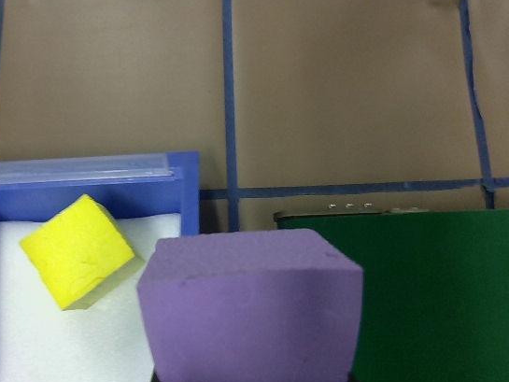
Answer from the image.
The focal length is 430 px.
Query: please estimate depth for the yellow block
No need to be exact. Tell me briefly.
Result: 12 inches from the camera.
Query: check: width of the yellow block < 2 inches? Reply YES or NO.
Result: NO.
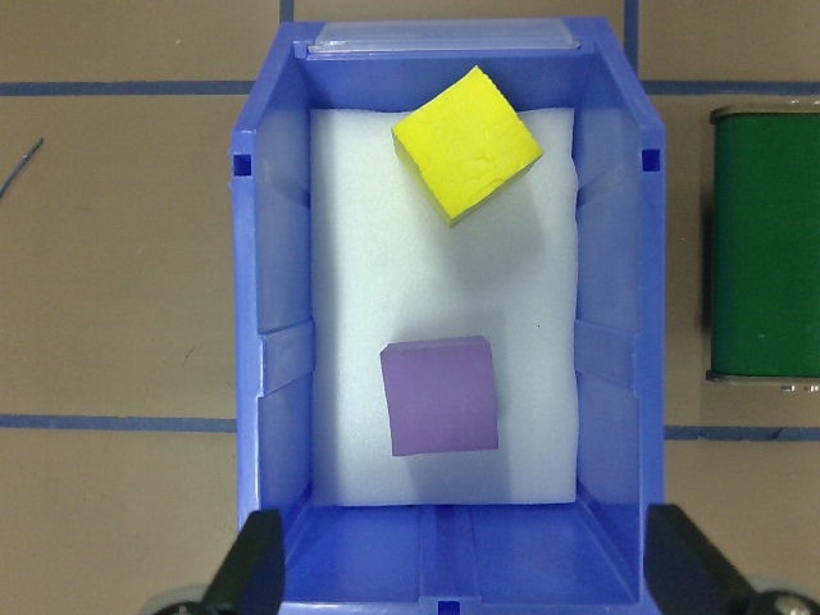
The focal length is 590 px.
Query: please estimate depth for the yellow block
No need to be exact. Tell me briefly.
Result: 13 inches from the camera.
